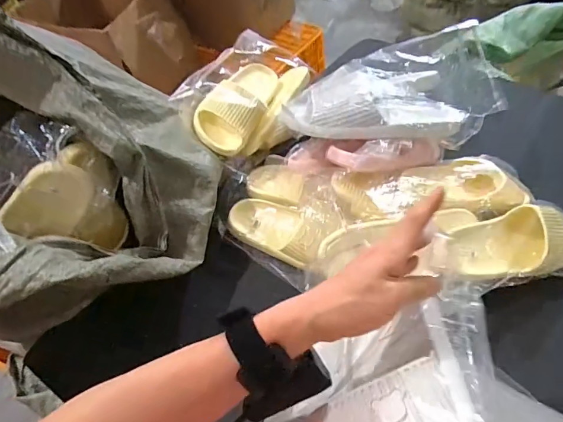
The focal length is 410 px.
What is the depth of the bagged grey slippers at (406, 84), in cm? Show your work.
Edge pixels: (278, 119), (483, 51)
Physical span ~ 35.7 cm
Span in the image = sqrt((483 - 278)**2 + (119 - 51)**2) = 216 px
Depth = focal length * physical span / span in the image = 410 * 35.7 / 216 = 67.8 cm
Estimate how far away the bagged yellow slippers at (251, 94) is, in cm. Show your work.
Edge pixels: (202, 144), (303, 60)
Physical span ~ 24.2 cm
Span in the image = sqrt((303 - 202)**2 + (144 - 60)**2) = 131 px
Depth = focal length * physical span / span in the image = 410 * 24.2 / 131 = 75.7 cm
